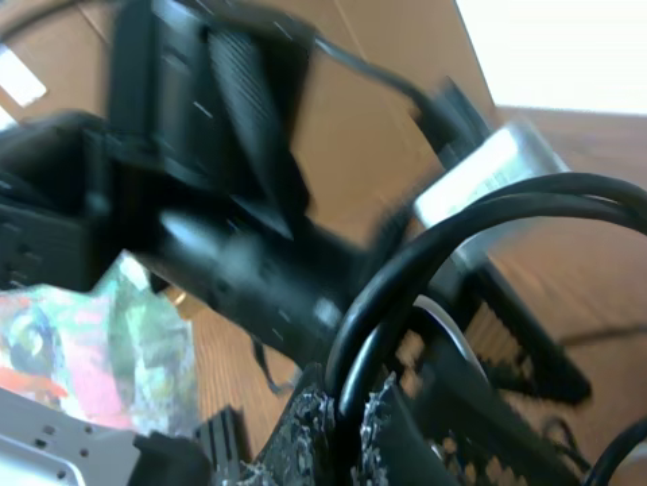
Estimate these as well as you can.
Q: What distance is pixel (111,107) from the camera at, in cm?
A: 15.6
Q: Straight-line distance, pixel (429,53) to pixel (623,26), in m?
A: 0.354
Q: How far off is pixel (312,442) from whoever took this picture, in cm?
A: 6.1
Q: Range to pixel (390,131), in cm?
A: 90.2
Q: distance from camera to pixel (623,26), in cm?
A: 58.6
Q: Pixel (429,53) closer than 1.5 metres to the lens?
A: yes
